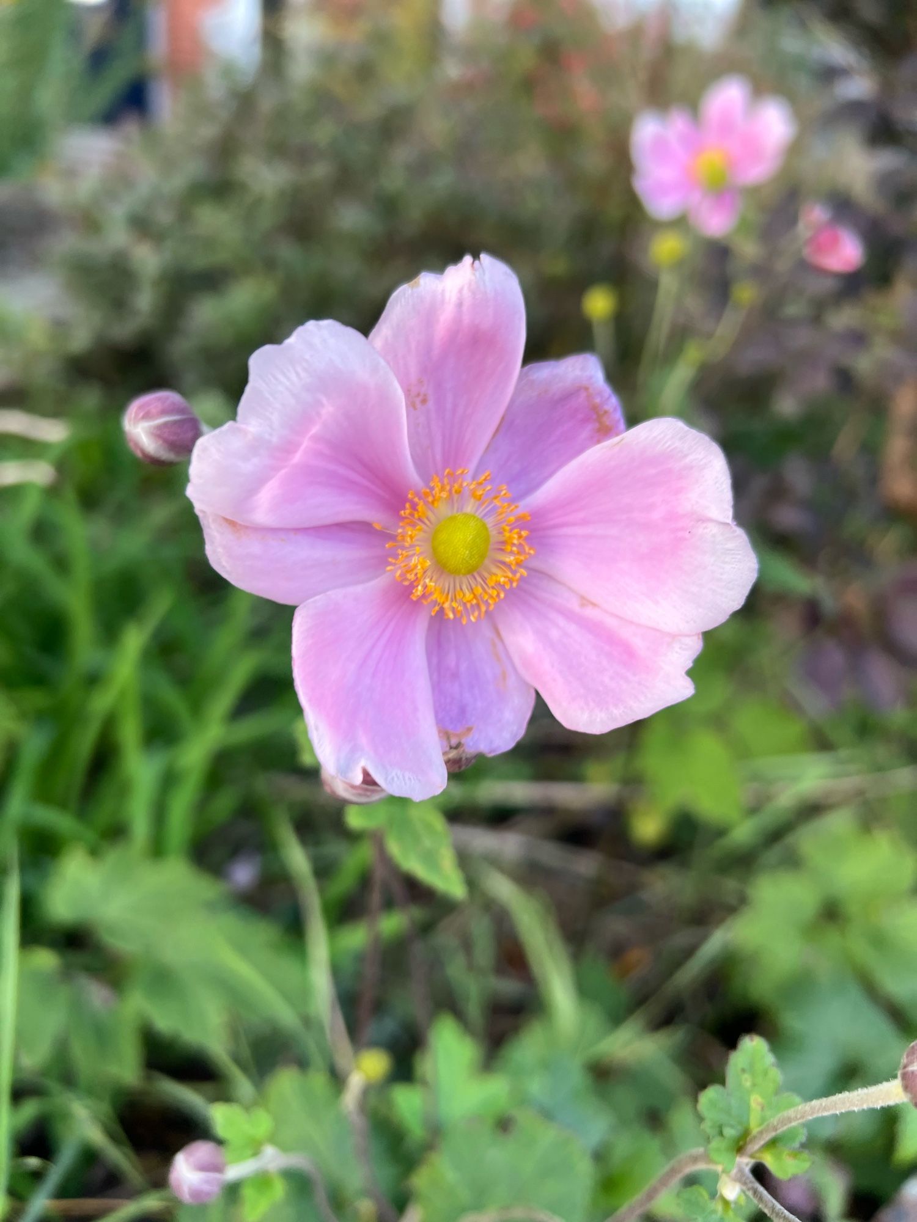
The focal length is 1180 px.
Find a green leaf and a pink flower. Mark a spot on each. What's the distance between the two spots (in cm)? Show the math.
Green leaf: at (749, 1109), depth ≈ 13.2 cm
Pink flower: at (462, 534), depth ≈ 14.9 cm
Difference across the image ≈ 7.3 cm
Depth difference = 14.9 − 13.2 = 1.7 cm
Total distance = √(difference across the image² + depth difference²) = √(7.3² + 1.7²) = 7.5 cm
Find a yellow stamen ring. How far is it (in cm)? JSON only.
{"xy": [460, 545], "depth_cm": 14.9}
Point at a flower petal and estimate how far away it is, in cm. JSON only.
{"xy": [645, 529], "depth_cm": 14.6}
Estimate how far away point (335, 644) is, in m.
0.141
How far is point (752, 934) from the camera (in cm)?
24.8
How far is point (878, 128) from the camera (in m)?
0.264
